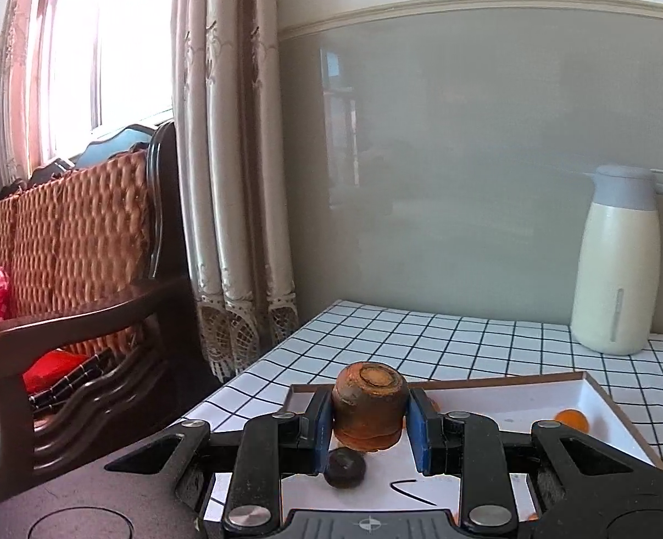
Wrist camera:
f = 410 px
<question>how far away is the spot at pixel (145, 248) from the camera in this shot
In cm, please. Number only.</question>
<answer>82.2</answer>
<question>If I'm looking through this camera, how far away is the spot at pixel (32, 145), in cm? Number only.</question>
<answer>147.4</answer>
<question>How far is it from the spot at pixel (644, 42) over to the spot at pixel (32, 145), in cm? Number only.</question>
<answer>216.1</answer>
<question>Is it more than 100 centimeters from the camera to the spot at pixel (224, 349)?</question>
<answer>No</answer>
